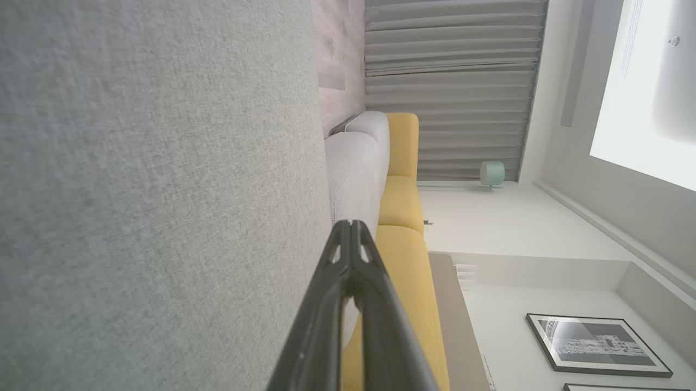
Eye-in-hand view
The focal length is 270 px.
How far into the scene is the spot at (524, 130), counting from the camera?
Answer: 11.0 feet
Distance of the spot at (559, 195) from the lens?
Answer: 9.6 feet
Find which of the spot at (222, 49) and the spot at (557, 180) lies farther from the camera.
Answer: the spot at (557, 180)
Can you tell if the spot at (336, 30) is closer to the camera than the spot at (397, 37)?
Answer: yes
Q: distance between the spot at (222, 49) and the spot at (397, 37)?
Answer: 12.1 feet
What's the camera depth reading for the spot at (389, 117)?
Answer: 9.3 feet
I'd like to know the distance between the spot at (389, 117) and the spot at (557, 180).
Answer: 7.1 feet
